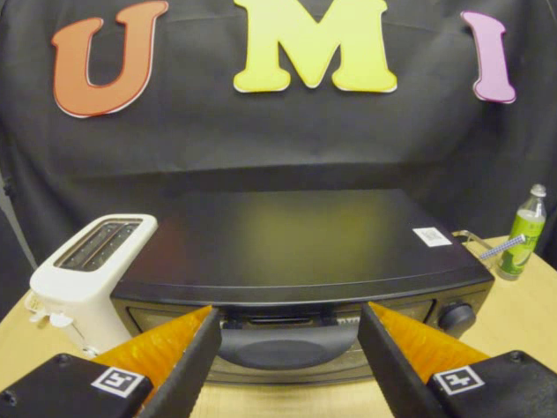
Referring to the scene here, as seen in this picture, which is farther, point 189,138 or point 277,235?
point 189,138

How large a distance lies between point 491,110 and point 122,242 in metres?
0.829

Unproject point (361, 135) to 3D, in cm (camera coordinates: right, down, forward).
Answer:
(16.9, -17.3, 55.6)

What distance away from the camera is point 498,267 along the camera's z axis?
1.402 ft

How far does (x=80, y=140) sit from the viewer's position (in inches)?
20.56

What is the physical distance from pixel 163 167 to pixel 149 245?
1.123ft

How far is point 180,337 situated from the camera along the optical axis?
0.378ft

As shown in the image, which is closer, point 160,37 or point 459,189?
point 160,37

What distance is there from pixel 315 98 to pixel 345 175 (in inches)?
7.51

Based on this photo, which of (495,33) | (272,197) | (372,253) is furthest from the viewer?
(495,33)

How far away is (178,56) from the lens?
49.6cm

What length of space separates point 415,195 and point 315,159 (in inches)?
9.98

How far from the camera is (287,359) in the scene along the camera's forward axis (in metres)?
0.161

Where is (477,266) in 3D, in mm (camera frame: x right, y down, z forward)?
(170, 58, 202)

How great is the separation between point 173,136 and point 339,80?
1.191 ft

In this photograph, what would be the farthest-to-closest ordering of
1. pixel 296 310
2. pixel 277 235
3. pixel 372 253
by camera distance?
pixel 277 235 → pixel 372 253 → pixel 296 310

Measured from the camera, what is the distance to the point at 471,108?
0.535m

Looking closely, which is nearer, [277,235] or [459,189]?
[277,235]

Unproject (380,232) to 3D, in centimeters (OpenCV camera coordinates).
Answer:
(10.1, 2.7, 27.4)

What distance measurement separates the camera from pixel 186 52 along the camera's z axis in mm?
495

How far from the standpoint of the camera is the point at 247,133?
1.805 feet

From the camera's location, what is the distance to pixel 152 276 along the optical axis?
0.714 feet

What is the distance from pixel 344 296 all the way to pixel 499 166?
712 mm
